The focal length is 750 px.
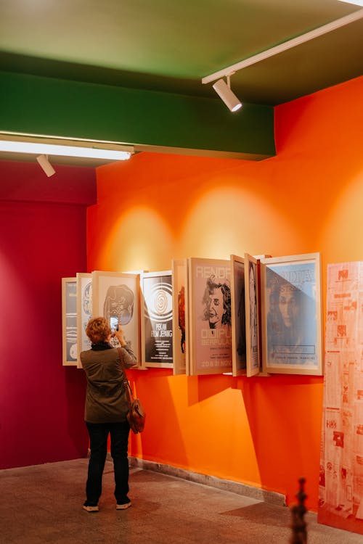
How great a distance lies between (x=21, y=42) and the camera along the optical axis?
195 inches

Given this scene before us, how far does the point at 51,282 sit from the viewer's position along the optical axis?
29.8 ft

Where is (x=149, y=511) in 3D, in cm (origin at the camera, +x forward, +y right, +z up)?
(643, -27, -207)

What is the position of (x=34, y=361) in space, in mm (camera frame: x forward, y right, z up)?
(8867, -1748, -1066)

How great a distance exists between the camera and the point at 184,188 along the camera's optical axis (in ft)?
25.9

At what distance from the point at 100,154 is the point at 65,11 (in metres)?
2.53

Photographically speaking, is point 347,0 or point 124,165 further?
point 124,165

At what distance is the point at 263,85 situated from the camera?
241 inches

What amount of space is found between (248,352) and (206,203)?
75.2 inches

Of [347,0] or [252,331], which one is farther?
[252,331]

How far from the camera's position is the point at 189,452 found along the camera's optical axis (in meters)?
7.71

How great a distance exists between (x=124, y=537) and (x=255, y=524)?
1071 millimetres

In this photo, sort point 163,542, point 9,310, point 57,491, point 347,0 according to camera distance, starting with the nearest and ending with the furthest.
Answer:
1. point 347,0
2. point 163,542
3. point 57,491
4. point 9,310

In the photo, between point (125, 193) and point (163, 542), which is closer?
point (163, 542)

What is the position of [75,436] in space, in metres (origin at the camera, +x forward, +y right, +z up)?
(9.13, -1.29, -2.01)

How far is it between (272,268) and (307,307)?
1.72ft

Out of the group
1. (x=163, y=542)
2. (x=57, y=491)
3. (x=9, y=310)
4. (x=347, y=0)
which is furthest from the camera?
(x=9, y=310)

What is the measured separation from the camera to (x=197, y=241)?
768cm

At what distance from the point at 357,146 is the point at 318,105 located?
0.62 meters

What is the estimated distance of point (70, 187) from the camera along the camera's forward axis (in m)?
9.18

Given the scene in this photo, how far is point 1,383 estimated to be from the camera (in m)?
8.62

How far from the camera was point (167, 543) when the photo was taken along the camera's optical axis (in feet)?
18.2

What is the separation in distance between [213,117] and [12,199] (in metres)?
3.27
